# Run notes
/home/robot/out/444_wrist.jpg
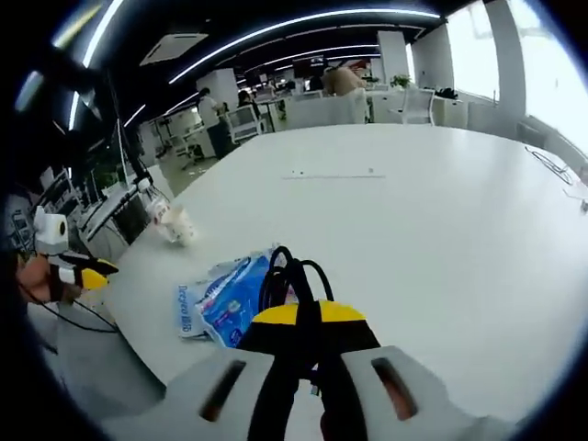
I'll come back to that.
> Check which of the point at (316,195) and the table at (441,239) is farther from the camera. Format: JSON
{"answer": "point at (316,195)"}
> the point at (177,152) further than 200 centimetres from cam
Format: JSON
{"answer": true}
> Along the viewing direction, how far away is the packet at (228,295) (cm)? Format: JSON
{"answer_cm": 23.7}
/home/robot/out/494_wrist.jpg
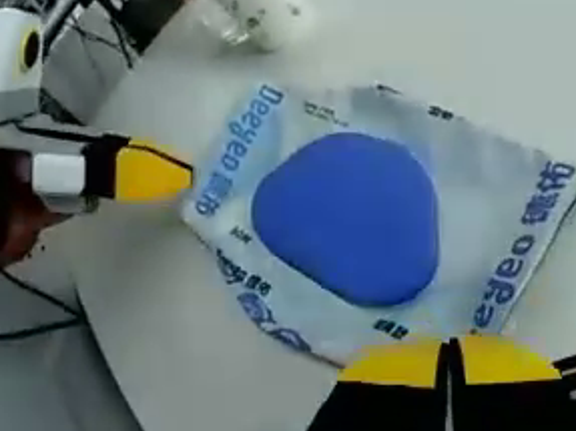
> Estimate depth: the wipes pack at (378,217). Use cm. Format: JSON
{"answer_cm": 18.2}
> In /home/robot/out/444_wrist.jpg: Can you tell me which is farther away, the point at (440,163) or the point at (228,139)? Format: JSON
{"answer": "point at (228,139)"}
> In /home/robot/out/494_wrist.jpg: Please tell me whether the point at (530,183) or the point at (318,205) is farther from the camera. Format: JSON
{"answer": "point at (318,205)"}
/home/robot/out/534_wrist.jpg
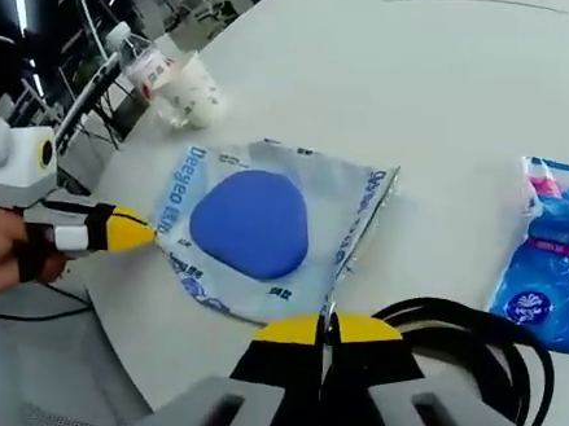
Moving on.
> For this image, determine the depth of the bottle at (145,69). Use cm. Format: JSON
{"answer_cm": 28.3}
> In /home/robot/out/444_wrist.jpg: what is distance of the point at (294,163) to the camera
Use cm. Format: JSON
{"answer_cm": 63.4}
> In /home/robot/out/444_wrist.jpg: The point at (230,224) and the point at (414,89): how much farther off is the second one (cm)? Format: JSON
{"answer_cm": 122.1}
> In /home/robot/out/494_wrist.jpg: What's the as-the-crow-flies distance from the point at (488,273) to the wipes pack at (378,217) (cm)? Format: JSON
{"answer_cm": 5.5}
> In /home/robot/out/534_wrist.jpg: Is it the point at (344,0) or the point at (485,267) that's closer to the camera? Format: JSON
{"answer": "point at (485,267)"}
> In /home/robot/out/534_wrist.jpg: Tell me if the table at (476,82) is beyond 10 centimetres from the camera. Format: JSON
{"answer": true}
